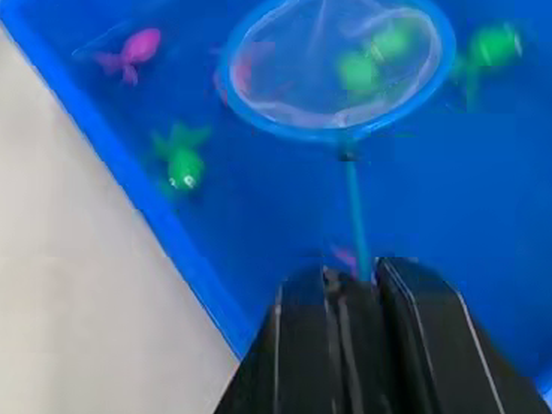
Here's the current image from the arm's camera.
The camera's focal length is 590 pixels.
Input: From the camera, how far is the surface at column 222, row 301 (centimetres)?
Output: The surface at column 222, row 301 sits about 18.4 centimetres away.
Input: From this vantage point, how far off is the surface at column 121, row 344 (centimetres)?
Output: It's about 27.1 centimetres away.
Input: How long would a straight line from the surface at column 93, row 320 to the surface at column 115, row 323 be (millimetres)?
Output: It comes to 12 millimetres.
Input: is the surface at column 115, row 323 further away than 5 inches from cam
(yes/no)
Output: yes
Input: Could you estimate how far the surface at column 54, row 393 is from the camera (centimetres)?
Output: 26.8 centimetres.
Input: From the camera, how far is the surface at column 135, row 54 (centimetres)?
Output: It's roughly 29.9 centimetres from the lens.
